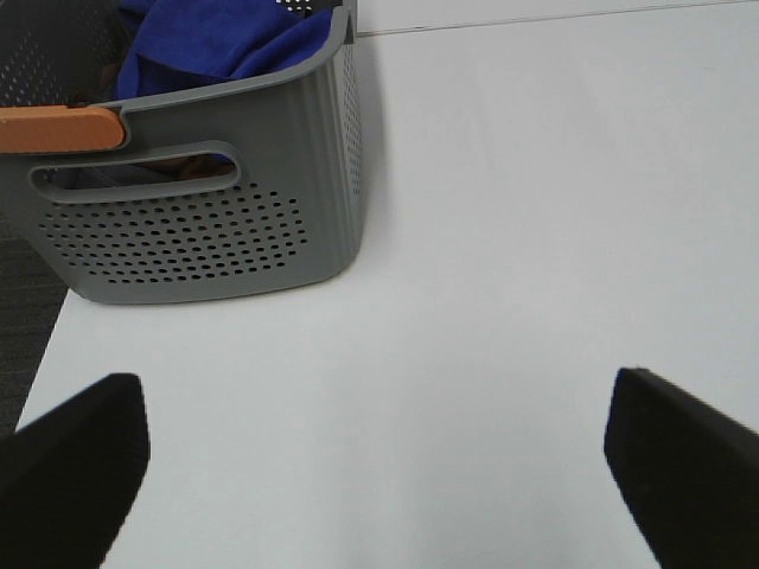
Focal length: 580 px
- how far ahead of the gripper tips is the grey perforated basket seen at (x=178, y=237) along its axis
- 26.9 centimeters
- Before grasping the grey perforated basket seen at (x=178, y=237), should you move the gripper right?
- no
